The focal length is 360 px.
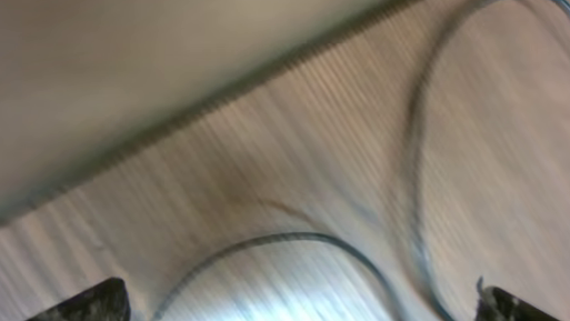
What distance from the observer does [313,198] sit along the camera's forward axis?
205 mm

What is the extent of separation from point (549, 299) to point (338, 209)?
17.1 cm

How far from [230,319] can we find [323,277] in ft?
0.179

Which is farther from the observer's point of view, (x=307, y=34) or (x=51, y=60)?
(x=307, y=34)

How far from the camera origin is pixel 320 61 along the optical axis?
0.219m

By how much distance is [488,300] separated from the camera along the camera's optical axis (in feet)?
0.283

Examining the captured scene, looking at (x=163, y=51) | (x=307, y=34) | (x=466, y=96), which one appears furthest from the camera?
(x=466, y=96)

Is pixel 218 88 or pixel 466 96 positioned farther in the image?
pixel 466 96

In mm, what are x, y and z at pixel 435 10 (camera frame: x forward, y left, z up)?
(247, -104, 104)

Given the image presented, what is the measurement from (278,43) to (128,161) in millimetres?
105

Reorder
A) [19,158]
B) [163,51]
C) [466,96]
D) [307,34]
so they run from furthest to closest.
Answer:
[466,96], [307,34], [163,51], [19,158]

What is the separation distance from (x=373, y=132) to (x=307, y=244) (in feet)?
0.262

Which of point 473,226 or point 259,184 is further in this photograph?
point 473,226

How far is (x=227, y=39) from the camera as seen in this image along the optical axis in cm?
20.5

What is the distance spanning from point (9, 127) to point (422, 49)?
0.237 metres

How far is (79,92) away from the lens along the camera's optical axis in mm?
184

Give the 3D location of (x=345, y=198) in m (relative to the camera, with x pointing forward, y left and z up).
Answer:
(0.210, -0.035, -0.022)

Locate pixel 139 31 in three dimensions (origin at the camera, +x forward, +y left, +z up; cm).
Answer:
(19.5, 7.5, 6.7)

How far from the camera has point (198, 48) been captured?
0.659 ft

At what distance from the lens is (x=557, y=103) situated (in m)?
0.264

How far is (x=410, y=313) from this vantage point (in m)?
0.209

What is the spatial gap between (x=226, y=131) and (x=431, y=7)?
0.168 m

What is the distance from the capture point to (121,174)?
183mm
